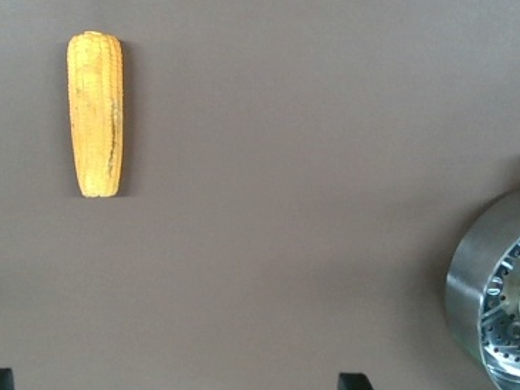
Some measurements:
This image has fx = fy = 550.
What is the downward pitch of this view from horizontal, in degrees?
77

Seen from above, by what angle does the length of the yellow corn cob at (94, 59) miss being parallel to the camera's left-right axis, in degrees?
88

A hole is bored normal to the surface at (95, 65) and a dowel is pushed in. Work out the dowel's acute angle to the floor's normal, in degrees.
12

